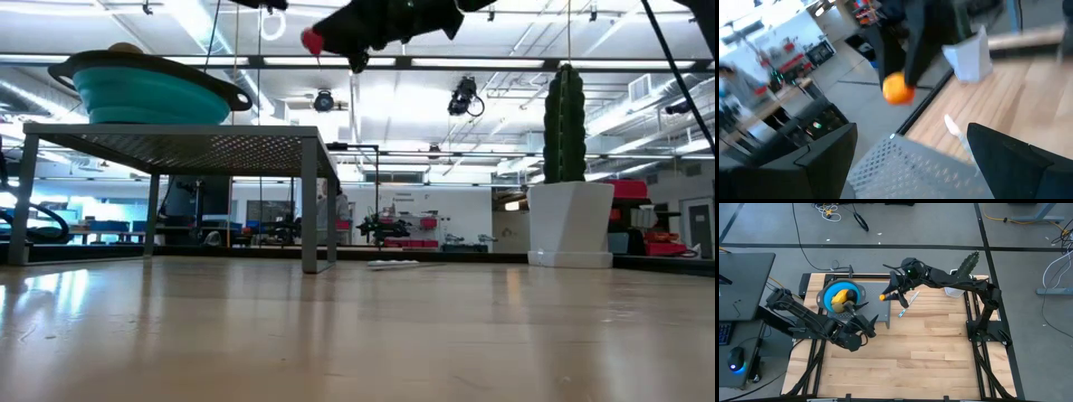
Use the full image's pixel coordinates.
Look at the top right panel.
EE-frame delta to the orange fruit at (x=897, y=89):
Left: 10 mm, up: 10 mm and forward: 61 mm.
